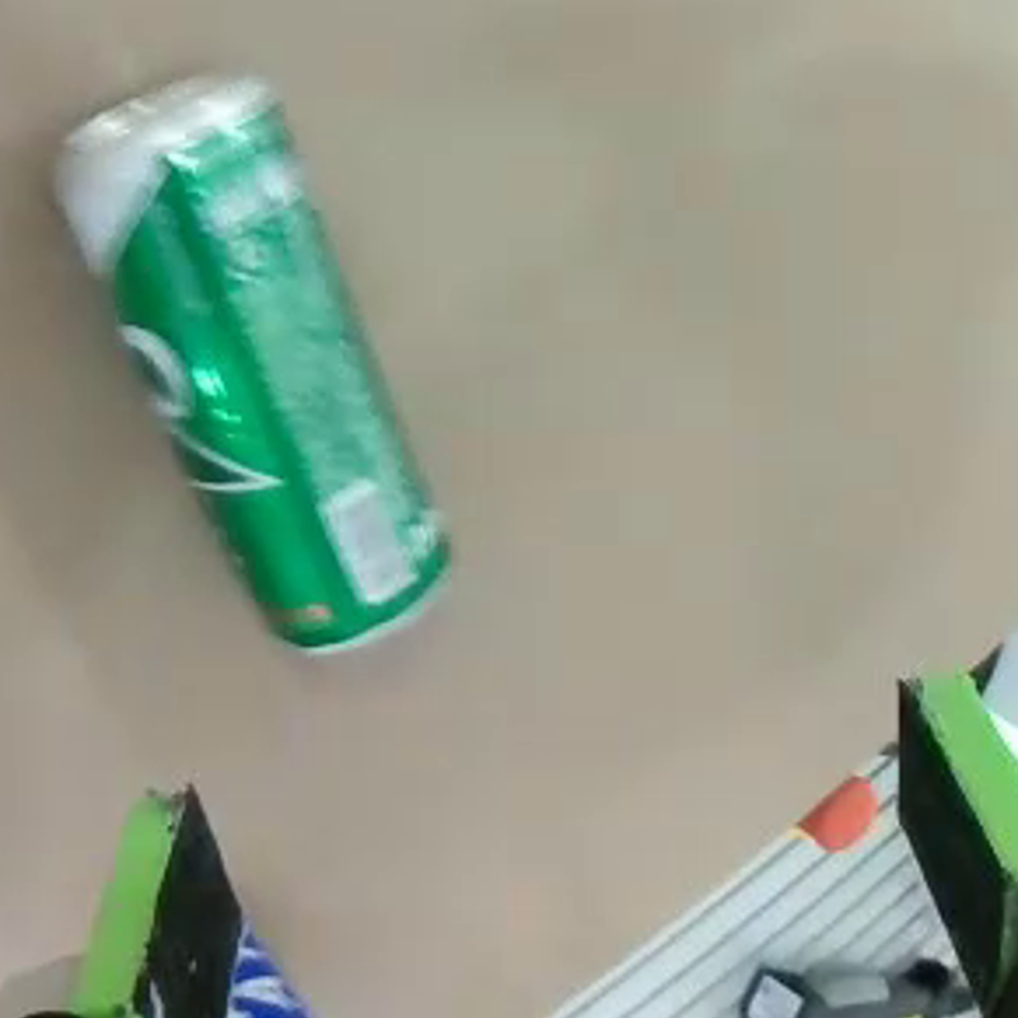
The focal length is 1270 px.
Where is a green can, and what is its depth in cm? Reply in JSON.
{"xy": [183, 197], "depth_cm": 25.9}
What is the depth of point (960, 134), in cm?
45.0
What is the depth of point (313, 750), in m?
0.354
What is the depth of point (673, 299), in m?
0.393
